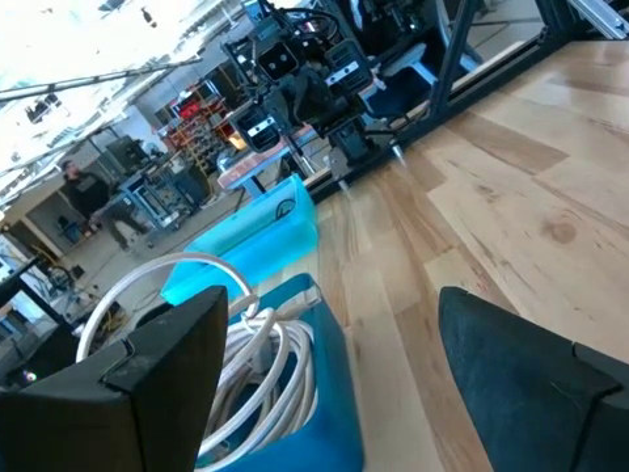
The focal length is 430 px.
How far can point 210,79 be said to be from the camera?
456.9cm

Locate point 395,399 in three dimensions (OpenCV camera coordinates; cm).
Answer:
(5.9, 12.0, 31.1)

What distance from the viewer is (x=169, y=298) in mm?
635

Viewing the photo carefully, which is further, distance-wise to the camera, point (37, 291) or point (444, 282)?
point (37, 291)

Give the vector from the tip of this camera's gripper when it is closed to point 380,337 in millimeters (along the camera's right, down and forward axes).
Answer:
(51, 70, 268)

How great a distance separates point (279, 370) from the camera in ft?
0.90

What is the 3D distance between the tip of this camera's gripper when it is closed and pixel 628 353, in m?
0.22

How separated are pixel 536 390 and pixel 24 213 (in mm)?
5304

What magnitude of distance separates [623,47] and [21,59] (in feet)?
16.66

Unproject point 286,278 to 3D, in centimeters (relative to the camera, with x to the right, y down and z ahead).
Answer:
(-4.0, 6.0, 59.7)

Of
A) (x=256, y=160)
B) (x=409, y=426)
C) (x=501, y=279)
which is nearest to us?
(x=409, y=426)

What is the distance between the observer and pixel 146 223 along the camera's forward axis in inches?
186.83

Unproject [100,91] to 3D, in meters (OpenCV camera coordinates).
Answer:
(-2.282, -1.540, 4.431)

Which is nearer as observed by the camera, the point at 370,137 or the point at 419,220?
the point at 419,220

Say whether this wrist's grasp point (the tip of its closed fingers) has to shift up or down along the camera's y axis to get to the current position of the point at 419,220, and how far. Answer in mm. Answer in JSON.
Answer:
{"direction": "up", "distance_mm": 38}

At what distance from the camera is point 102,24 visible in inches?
168.64

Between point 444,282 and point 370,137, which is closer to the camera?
point 444,282

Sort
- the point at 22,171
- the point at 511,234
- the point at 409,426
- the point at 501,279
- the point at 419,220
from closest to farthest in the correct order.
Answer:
1. the point at 409,426
2. the point at 501,279
3. the point at 511,234
4. the point at 419,220
5. the point at 22,171

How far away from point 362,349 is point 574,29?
62.3cm

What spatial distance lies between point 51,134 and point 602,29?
5033mm

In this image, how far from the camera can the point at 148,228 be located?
476.3 cm

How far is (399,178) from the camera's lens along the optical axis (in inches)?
25.56

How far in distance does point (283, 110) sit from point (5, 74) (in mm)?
4803

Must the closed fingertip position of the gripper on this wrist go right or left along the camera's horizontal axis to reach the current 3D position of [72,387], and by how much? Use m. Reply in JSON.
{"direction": "left", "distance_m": 0.040}

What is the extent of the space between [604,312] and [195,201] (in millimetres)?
4825

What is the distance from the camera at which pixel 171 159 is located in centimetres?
468.2

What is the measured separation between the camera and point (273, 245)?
605 millimetres
